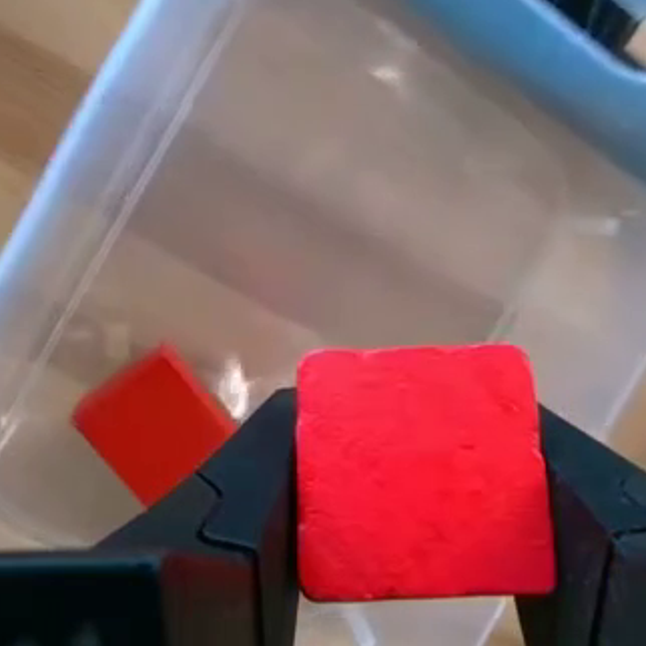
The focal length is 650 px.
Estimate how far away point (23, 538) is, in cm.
19.0
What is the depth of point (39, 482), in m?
0.188
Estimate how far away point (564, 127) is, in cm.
20.7
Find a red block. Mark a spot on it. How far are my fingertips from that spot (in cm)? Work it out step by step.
Where the fingertips would meet: at (397, 418), depth ≈ 10.9 cm
Red block: at (426, 524), depth ≈ 7.7 cm
Forward = object depth - fingertip depth = 7.7 - 10.9 = -3.2 cm
Right of the fingertips ≈ 0.0 cm
Down from the fingertips ≈ 0.7 cm
Distance = √(forward² + right² + down²) = √((-3.2)² + 0.0² + 0.7²) = 3.3 cm
